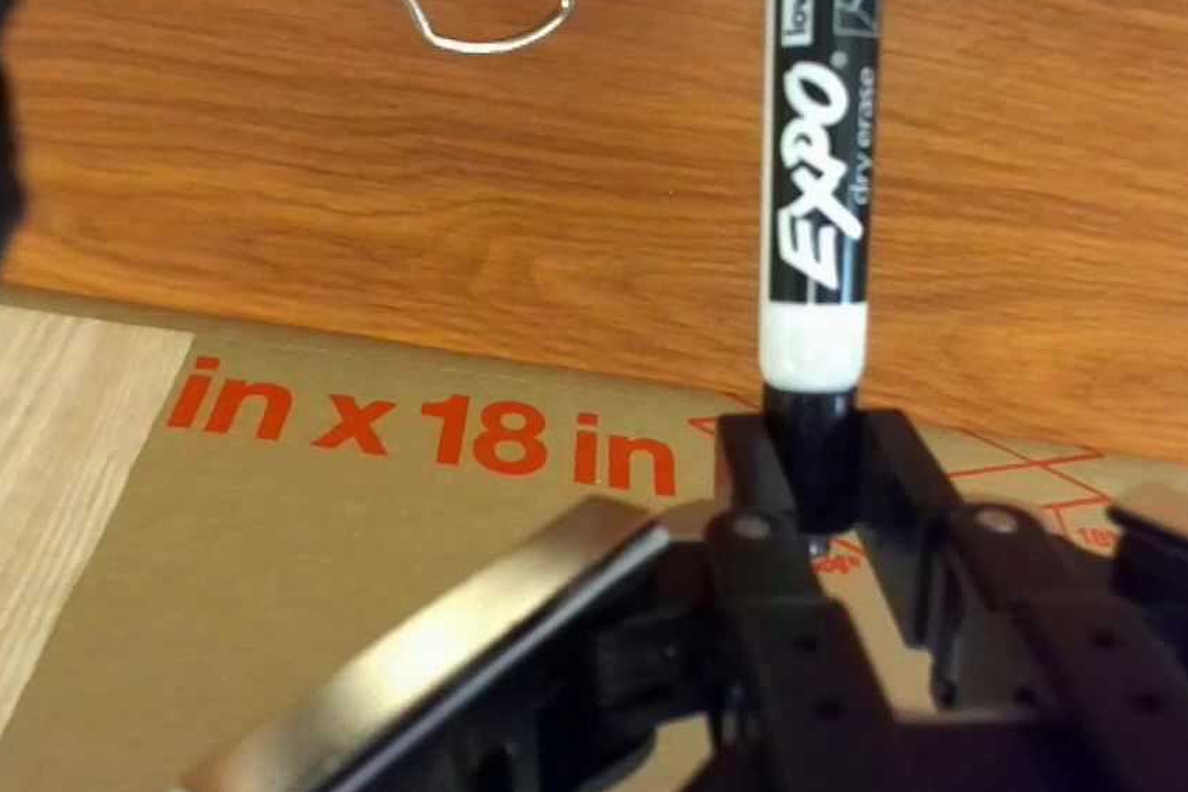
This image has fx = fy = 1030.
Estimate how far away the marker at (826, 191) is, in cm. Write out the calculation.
True size: about 1.6 cm
Edges: (762, 188), (870, 193)
Size in pixels = sqrt((870 - 762)^2 + (193 - 188)^2) = 108 px
Distance from the camera = focal length * true size / size in pixels = 1030 * 1.6 / 108 = 15.3 cm
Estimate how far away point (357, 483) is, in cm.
30.7
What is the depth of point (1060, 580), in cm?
11.6
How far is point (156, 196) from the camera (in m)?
0.309
